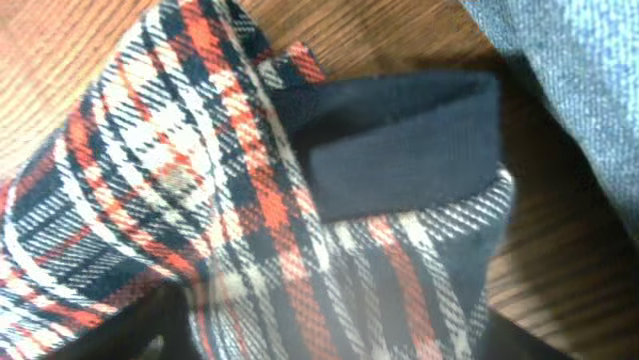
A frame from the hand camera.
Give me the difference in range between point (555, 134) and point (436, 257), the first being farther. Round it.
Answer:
0.02 meters
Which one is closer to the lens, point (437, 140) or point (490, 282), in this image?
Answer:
Point (437, 140)
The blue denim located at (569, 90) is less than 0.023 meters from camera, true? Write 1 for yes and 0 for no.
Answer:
0
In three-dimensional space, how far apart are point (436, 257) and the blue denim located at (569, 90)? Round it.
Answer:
0.04 meters
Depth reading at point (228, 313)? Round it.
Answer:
0.07 meters
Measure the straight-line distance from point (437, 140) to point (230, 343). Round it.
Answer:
0.06 meters
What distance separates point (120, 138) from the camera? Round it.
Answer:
0.07 meters
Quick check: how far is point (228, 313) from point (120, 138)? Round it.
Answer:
0.04 meters
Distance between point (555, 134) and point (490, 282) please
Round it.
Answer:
0.04 meters
